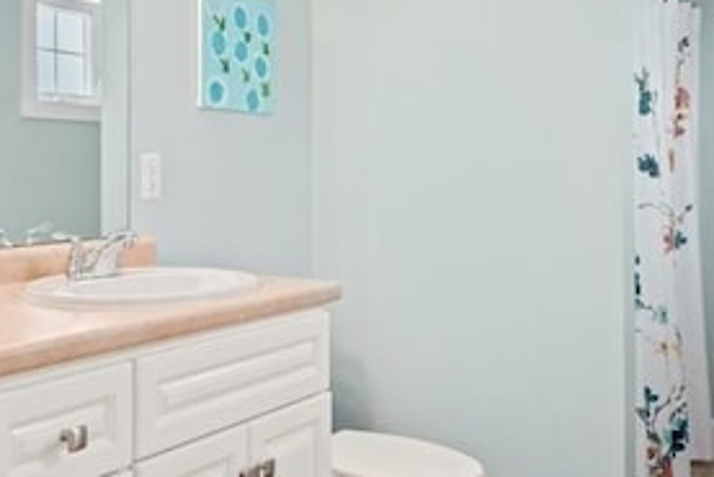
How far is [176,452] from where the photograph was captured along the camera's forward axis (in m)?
1.52

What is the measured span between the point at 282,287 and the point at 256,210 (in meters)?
0.76

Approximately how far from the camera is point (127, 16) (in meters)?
2.11

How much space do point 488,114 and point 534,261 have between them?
431 mm

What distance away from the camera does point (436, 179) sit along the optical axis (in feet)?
8.84

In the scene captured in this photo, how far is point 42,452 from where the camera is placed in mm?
1250

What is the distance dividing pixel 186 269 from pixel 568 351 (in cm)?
108

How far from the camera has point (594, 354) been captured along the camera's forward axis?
2.50 metres

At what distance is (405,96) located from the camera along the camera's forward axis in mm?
2717

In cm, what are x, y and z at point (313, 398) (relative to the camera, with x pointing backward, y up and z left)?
(-191, -33, 10)

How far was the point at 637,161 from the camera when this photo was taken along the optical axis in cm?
295

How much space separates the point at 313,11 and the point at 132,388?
1715mm

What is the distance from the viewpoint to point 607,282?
2471mm

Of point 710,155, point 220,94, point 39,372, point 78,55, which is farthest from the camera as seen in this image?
point 710,155

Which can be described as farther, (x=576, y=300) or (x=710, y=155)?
(x=710, y=155)

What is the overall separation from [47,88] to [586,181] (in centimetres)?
142

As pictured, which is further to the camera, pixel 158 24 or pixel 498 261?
pixel 498 261

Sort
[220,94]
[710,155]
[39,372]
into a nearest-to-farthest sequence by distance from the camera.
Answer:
1. [39,372]
2. [220,94]
3. [710,155]

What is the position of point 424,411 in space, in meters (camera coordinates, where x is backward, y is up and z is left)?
(-2.76, -0.51, -0.19)

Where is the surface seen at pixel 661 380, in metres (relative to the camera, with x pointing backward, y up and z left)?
(-3.10, -0.45, -0.96)

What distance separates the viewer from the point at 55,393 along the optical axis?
1269 millimetres

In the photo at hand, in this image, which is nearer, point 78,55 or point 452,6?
point 78,55

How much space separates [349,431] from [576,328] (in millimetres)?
683
